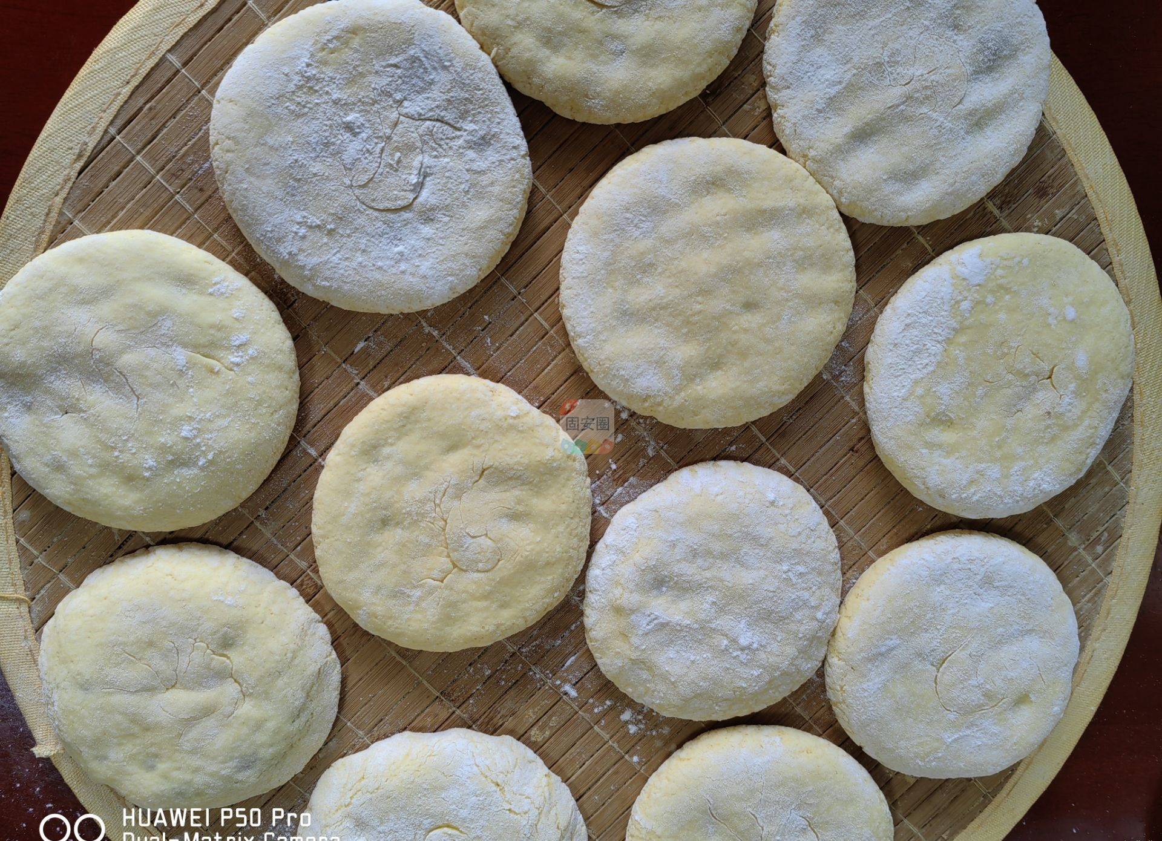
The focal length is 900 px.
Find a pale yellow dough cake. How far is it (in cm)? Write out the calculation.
Location: (707, 280)
Edge pixels: (579, 359), (832, 203)
Span in pixels = √((832 - 579)² + (359 - 203)²) = 297 px
Real span ≈ 9.0 cm
Distance from the camera = focal length · real span / span in pixels = 900 · 9.0 / 297 = 27.3 cm
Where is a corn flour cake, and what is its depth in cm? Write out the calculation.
Location: (187, 676)
Edge pixels: (41, 653), (338, 699)
Span in pixels = √((338 - 41)² + (699 - 653)²) = 301 px
Real span ≈ 9.1 cm
Distance from the camera = focal length · real span / span in pixels = 900 · 9.1 / 301 = 27.2 cm
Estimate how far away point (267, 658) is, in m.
0.27
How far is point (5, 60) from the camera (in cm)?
29.9
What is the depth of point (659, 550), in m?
0.28
